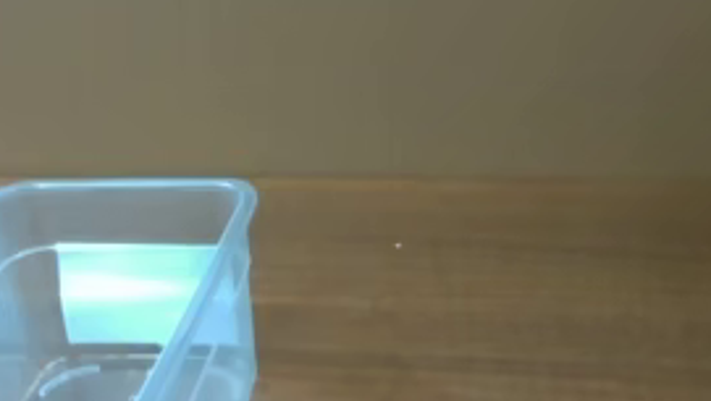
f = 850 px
Input: Between the spot at pixel (163, 245) and the spot at pixel (61, 344), what's the distance? (in m) Answer in a sentence.
Output: My estimate is 0.080 m.
Input: What's the front-to-back distance from the spot at pixel (651, 383) to the spot at pixel (615, 229), relative to the camera? (in m) Answer in a sentence.
Output: That's about 0.137 m.
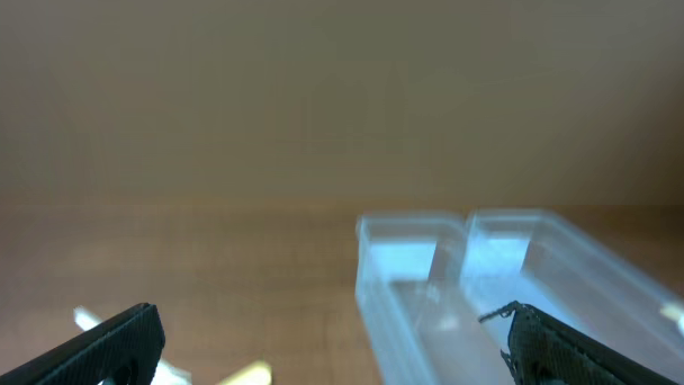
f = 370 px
Input: Between the spot at pixel (206, 123) and the spot at pixel (16, 348), what's the distance? (in m) Answer in a sentence.
Output: My estimate is 0.358 m.
Input: What's the front-to-back distance from the spot at pixel (242, 166) to the spot at pixel (675, 209), relative to the camera? (in m) Answer in a sentence.
Output: That's about 0.197 m.
